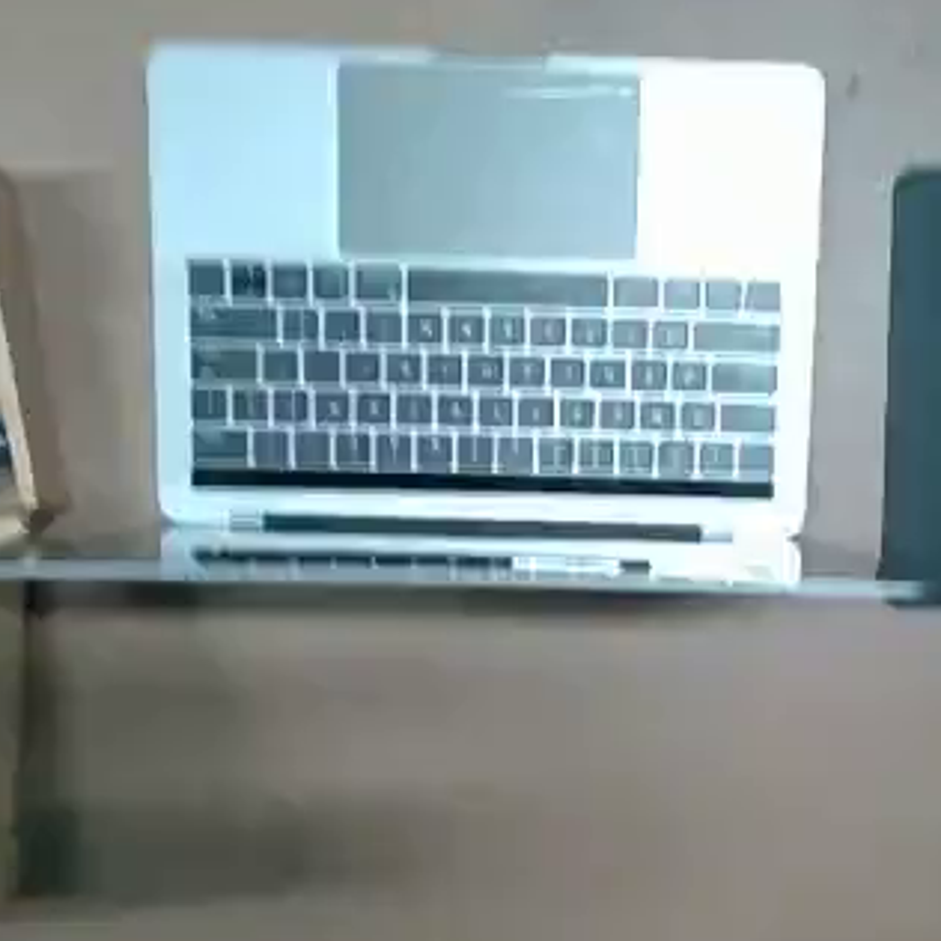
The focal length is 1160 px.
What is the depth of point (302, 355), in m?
0.531
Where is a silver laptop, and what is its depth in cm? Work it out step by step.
Pixel: (486, 302)
Endpoints: (157, 308), (815, 320)
Apparent span = √((815 − 157)² + (320 − 308)²) = 658 px
True span ≈ 30.4 cm
Depth = focal length × true span / apparent span = 1160 × 30.4 / 658 = 53.6 cm
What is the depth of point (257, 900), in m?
0.575
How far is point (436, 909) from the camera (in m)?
0.579
